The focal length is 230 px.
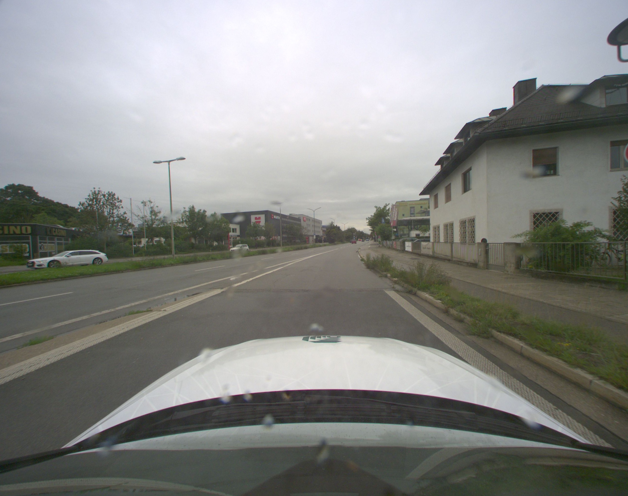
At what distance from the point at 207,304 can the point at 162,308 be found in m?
0.99

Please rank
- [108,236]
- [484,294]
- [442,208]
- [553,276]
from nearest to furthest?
[484,294] < [553,276] < [442,208] < [108,236]

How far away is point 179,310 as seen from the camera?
5467 millimetres

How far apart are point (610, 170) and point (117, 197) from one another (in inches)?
1787

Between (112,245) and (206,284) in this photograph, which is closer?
(206,284)

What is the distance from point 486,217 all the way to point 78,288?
736 inches

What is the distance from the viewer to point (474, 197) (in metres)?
13.9

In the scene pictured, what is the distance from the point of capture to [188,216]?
151 ft

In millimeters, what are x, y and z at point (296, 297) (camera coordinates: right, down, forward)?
(-621, 1430, 6743)

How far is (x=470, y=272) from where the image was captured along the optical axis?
32.7 ft

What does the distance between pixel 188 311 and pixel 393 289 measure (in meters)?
5.91

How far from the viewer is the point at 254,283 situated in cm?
943

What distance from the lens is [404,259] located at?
678 inches

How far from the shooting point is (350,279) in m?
9.97

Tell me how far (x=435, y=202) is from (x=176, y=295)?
78.2ft

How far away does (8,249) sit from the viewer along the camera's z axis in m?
25.6

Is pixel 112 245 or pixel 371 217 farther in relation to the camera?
pixel 371 217

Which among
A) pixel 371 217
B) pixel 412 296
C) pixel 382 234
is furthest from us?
pixel 371 217

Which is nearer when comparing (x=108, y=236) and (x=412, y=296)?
(x=412, y=296)

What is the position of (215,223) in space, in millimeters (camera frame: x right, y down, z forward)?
(-21838, -4760, 50102)

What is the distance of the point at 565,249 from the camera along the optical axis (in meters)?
7.32

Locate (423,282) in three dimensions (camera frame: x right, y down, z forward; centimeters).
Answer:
(328, 110, 737)

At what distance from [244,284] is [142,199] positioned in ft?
114
